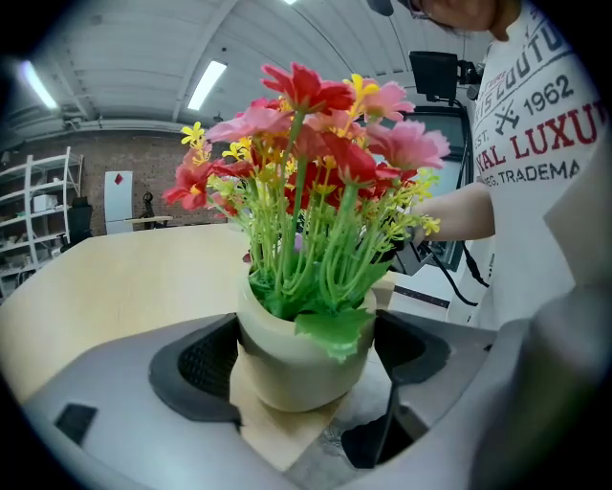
Question: What's the range from the camera to point (x=404, y=278), in feet? Leave out the unit.
Answer: 5.3

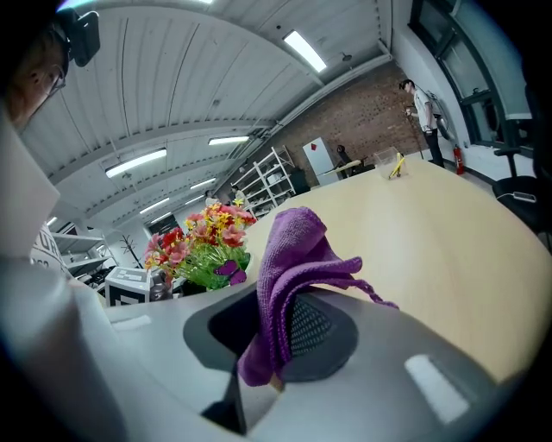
Question: What's the range from the camera to point (x=294, y=144), in feet? Leave out the unit.
Answer: 12.8

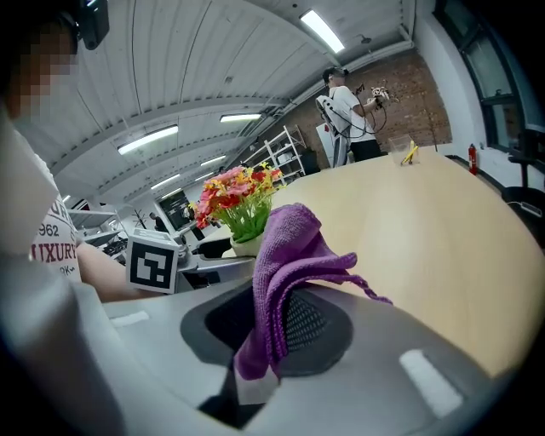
Question: What's the range from the camera to point (x=373, y=205), in feet? Leave out the unit.
Answer: 0.9

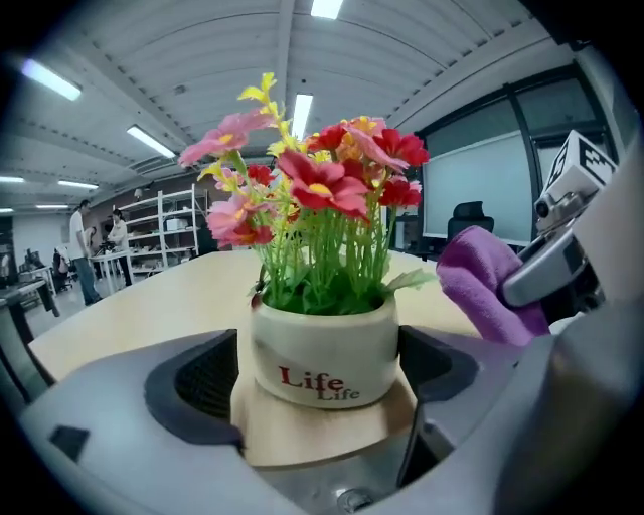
Question: What's the range from the camera to point (x=409, y=269), in feet? Leave out the unit.
Answer: 1.5

